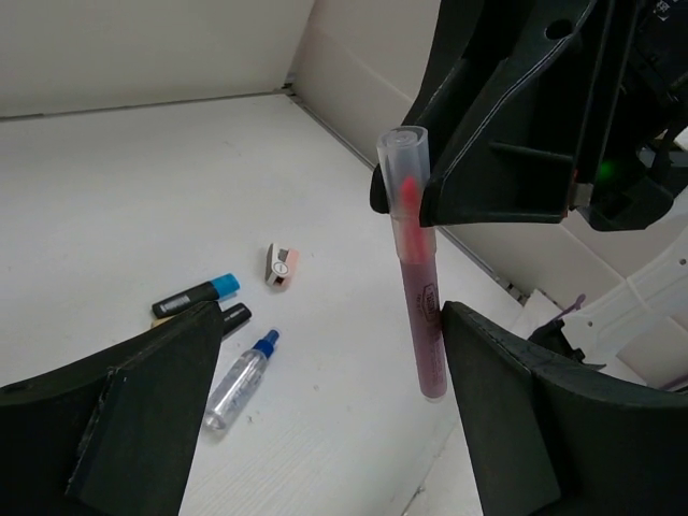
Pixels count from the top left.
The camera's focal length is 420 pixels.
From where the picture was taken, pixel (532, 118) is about 143 mm away.
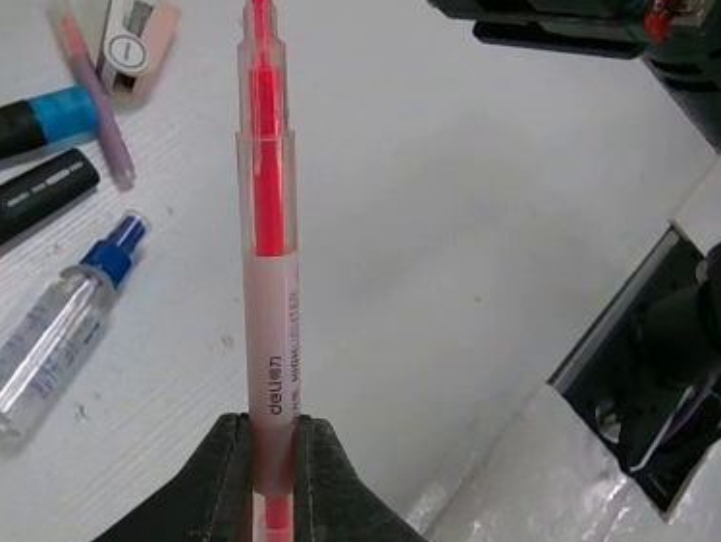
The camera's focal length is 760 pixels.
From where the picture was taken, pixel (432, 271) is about 502 mm away.
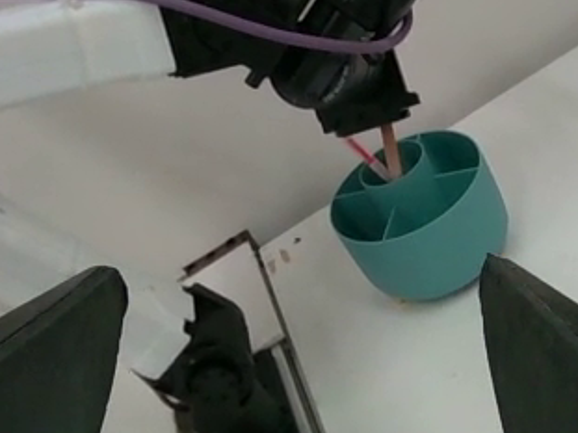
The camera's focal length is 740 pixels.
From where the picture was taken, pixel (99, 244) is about 880 mm away.
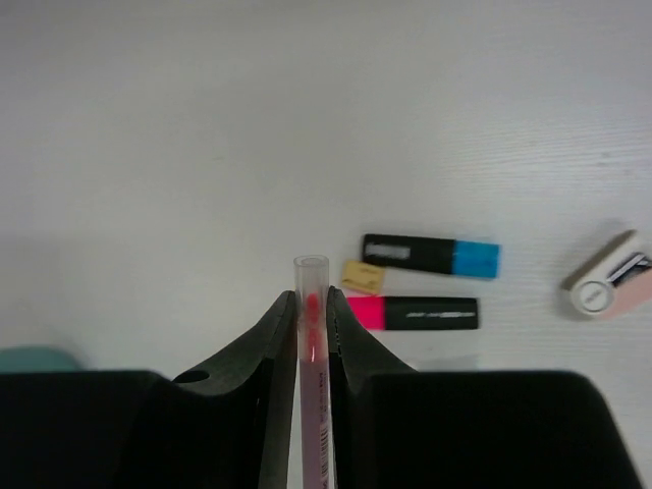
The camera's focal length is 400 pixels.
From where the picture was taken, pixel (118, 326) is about 401 mm away.
